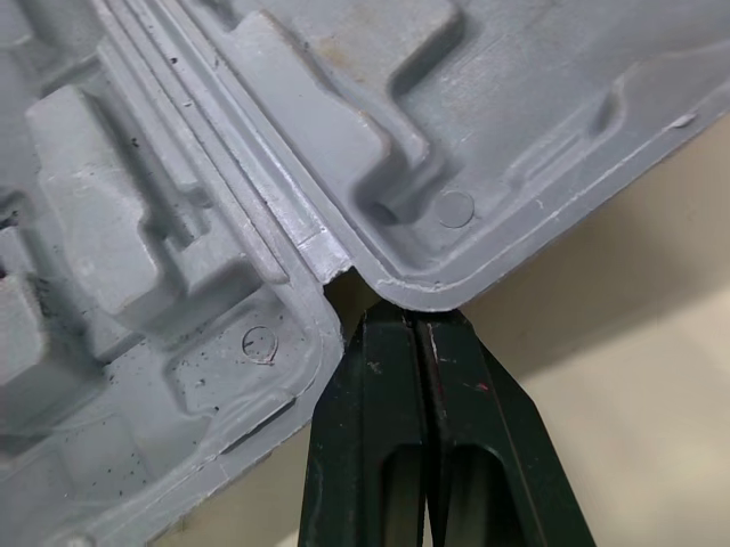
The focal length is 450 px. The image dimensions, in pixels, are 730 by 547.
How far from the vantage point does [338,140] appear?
3.68 inches

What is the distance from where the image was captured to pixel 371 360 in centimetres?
6.9

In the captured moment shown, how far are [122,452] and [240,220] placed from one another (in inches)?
2.34

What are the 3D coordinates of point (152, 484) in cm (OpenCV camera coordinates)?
(-4.3, 4.2, 8.8)

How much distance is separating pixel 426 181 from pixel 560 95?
1.36 inches

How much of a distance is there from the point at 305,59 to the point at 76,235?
66 millimetres

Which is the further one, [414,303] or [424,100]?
[424,100]

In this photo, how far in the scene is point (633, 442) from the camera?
0.10 metres

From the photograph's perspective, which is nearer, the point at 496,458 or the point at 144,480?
the point at 496,458

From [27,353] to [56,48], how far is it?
88 mm

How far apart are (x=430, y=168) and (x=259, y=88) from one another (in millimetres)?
43

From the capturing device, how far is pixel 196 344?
108 millimetres

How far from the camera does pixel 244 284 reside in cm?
10.5

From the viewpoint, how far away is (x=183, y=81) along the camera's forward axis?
0.345 ft

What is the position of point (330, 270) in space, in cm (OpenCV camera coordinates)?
(-0.7, -0.1, 8.6)

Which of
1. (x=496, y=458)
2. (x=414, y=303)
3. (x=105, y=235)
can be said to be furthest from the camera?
(x=105, y=235)

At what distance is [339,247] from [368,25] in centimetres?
5.6

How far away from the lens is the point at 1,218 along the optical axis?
0.12m

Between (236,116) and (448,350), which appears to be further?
(236,116)

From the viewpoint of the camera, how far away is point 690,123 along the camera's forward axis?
0.07 m

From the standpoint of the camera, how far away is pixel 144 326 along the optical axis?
102mm

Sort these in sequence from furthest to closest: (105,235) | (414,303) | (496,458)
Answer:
(105,235)
(414,303)
(496,458)

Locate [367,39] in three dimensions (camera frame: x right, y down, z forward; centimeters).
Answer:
(0.0, -5.5, 10.3)
